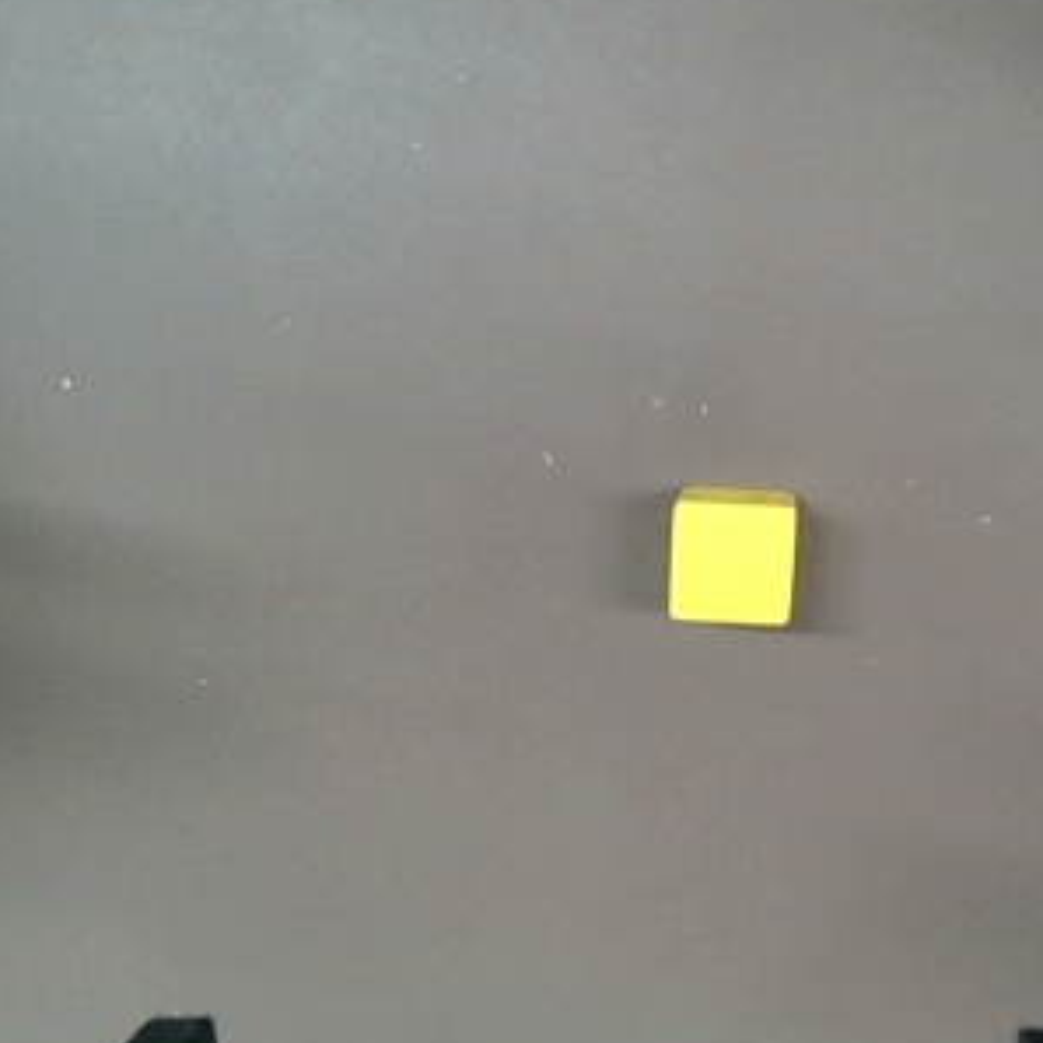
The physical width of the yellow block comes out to 4.8 centimetres.
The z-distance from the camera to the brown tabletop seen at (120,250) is 59.1 centimetres.
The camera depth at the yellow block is 54.9 centimetres.
